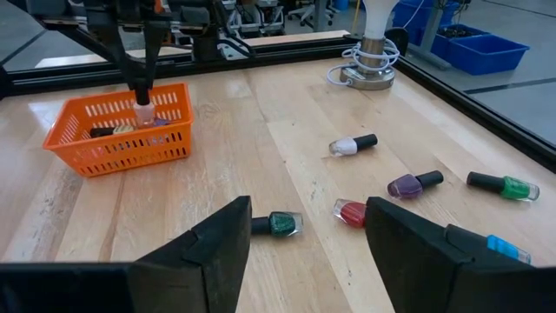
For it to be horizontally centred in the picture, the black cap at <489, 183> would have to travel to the left.
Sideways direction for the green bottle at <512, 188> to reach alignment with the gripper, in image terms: left.
